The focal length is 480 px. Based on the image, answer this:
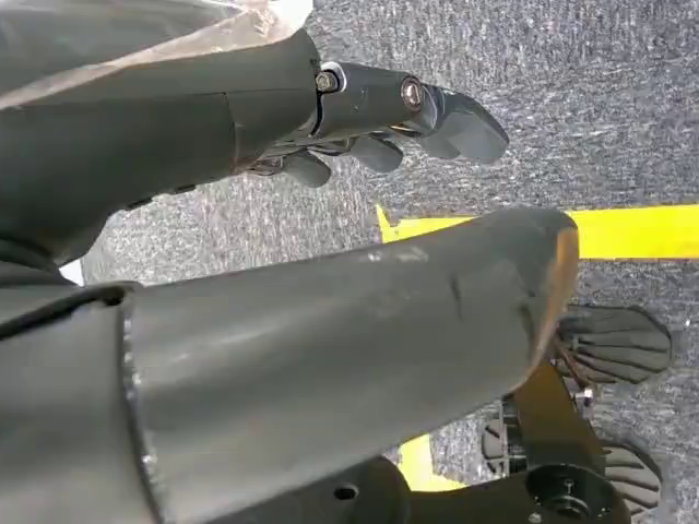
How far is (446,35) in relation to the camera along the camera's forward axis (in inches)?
27.05

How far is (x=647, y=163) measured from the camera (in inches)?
21.60

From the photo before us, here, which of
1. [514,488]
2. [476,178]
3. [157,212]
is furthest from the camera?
[157,212]

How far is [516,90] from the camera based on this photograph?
0.634 meters

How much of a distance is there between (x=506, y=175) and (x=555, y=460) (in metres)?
0.444

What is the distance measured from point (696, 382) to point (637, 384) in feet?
0.210

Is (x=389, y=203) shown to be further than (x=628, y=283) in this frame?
Yes

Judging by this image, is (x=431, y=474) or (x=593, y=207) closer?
(x=593, y=207)

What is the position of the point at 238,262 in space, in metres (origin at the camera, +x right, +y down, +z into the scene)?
(-0.241, 0.001, 1.056)

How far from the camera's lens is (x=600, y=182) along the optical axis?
1.913 ft

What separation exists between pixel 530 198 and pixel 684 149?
7.32 inches

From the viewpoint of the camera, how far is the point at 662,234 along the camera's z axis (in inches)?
21.59

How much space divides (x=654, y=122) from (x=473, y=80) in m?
0.245

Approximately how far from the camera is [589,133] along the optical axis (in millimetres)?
584

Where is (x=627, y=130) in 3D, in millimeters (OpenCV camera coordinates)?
(339, -161, 557)

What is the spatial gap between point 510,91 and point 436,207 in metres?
0.197

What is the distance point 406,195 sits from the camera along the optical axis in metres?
0.765

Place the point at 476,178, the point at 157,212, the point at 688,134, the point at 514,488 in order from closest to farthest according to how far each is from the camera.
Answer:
the point at 514,488 < the point at 688,134 < the point at 476,178 < the point at 157,212

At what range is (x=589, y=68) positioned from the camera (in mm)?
575

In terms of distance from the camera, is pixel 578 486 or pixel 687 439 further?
pixel 687 439

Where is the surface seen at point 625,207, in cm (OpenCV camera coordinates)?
(34.3, -6.7, 56.9)

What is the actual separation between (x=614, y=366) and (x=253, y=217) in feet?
2.351

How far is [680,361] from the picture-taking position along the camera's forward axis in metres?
0.551
